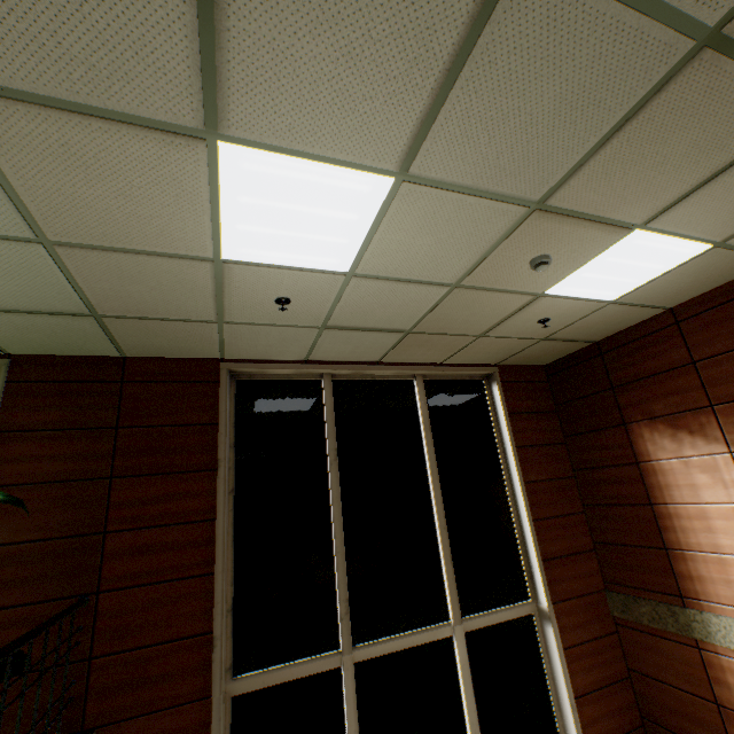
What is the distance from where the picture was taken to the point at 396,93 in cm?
166

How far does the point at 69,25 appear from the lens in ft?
4.32

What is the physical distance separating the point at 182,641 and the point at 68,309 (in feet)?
10.3

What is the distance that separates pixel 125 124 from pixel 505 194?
6.82ft

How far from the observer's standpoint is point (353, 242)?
2.62m

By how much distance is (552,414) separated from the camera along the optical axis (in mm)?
5836

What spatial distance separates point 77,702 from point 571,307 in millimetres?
5893

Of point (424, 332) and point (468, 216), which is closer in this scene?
point (468, 216)

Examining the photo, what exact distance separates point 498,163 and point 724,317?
11.8 feet

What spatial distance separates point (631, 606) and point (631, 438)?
7.04 ft

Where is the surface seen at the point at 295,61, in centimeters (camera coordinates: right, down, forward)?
(-29, -125, 150)

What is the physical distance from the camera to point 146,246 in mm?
2428

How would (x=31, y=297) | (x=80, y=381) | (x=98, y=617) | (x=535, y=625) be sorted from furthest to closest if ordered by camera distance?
1. (x=535, y=625)
2. (x=80, y=381)
3. (x=98, y=617)
4. (x=31, y=297)

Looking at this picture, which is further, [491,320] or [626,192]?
[491,320]

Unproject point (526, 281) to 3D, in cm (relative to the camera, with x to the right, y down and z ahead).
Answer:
(148, -79, 340)

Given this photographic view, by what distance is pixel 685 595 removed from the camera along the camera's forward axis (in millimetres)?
4195

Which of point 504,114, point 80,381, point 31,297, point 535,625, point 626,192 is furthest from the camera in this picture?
point 535,625

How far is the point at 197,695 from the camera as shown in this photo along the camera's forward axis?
332 centimetres

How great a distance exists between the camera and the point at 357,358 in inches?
191

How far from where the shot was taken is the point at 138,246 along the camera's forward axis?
242 centimetres

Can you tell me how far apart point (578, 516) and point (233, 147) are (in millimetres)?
6092

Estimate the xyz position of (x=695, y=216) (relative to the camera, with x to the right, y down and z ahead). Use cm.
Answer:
(245, -113, 274)
